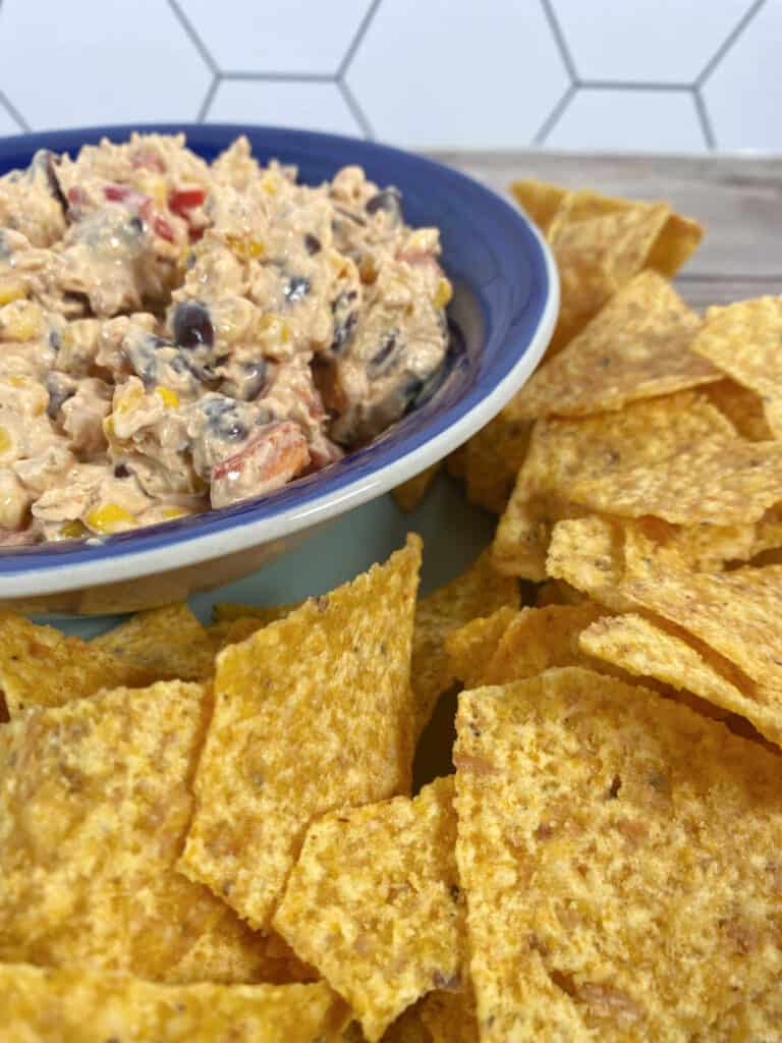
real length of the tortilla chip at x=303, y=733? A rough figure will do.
6cm.
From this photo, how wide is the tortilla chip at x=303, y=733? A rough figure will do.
3cm.
